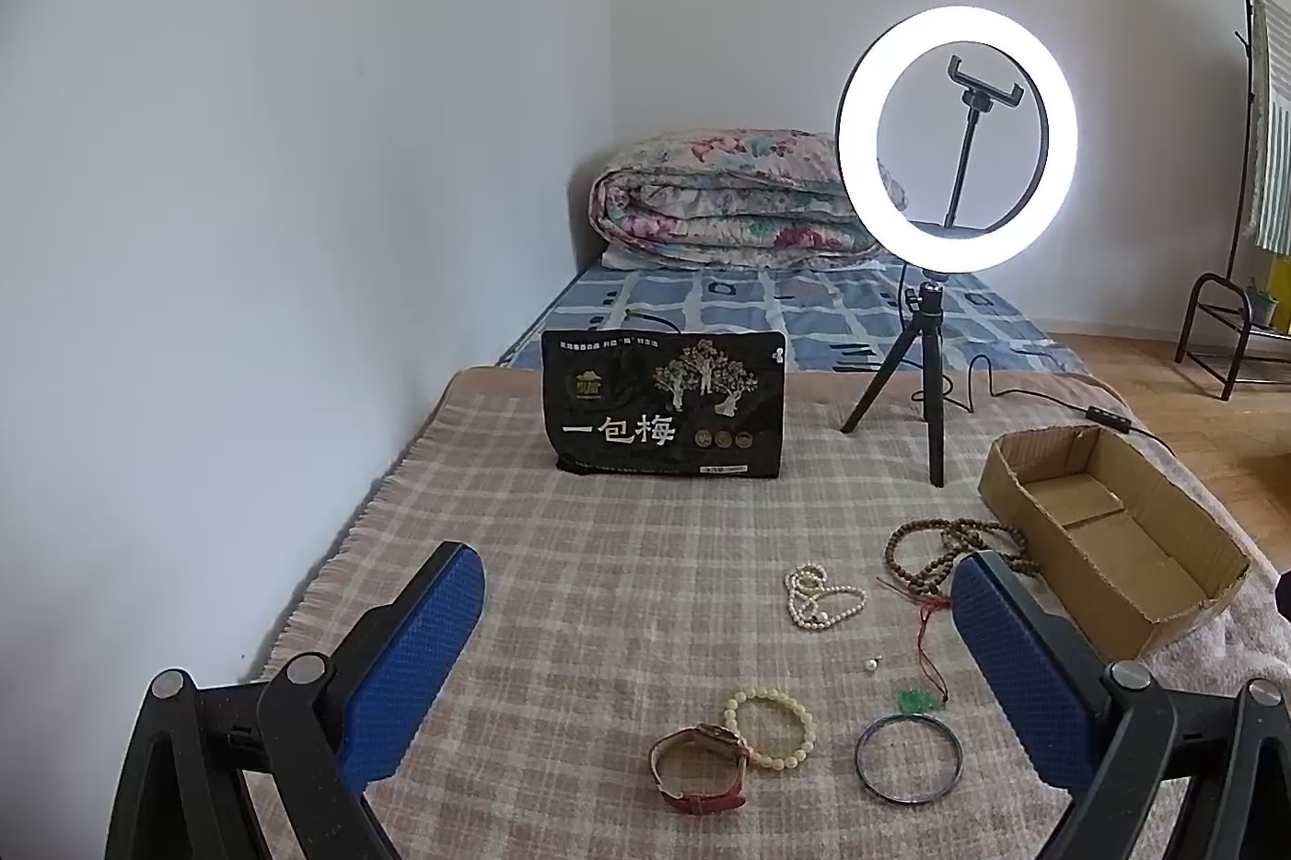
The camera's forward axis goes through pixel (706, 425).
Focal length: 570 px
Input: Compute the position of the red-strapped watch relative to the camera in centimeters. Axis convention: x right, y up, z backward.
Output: (-0.2, -21.1, -29.8)
